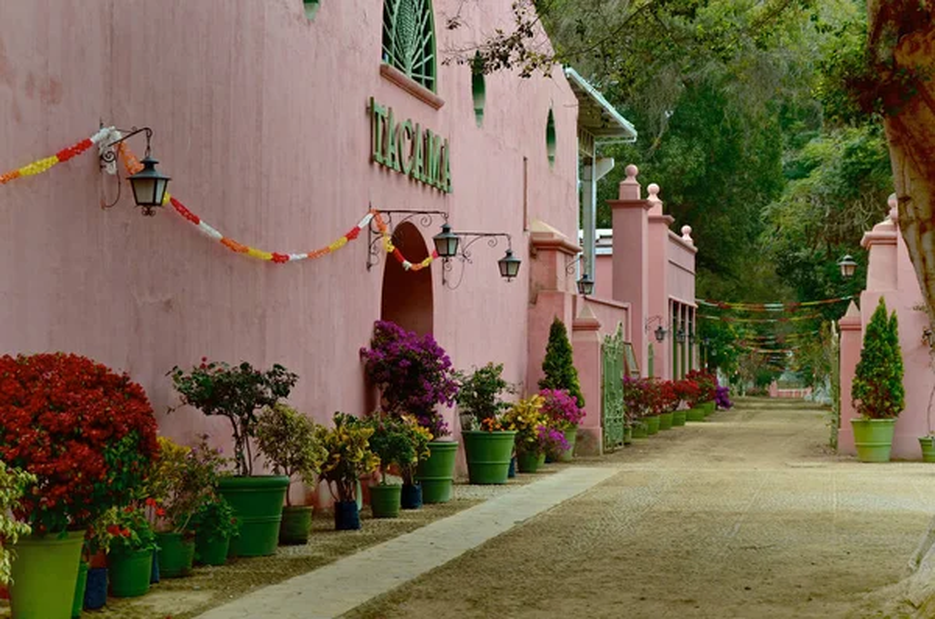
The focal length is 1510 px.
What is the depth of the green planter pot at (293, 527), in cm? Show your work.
Endpoints: (295, 505), (295, 545)
Physical size: about 32.2 cm
Size in pixels = 545 - 505 = 40 px
Distance = focal length * physical size / size in pixels = 1510 * 32.2 / 40 = 1215.6 cm
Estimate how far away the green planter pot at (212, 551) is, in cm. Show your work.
Endpoints: (194, 551), (228, 551)
Physical size: about 24.0 cm
Size in pixels = 228 - 194 = 34 px
Distance = focal length * physical size / size in pixels = 1510 * 24.0 / 34 = 1065.9 cm
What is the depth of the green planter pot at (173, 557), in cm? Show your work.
Endpoints: (175, 532), (175, 577)
Physical size: about 30.7 cm
Size in pixels = 577 - 532 = 45 px
Distance = focal length * physical size / size in pixels = 1510 * 30.7 / 45 = 1030.2 cm
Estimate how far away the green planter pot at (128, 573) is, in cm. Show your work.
Endpoints: (130, 550), (130, 597)
Physical size: about 29.0 cm
Size in pixels = 597 - 550 = 47 px
Distance = focal length * physical size / size in pixels = 1510 * 29.0 / 47 = 931.7 cm
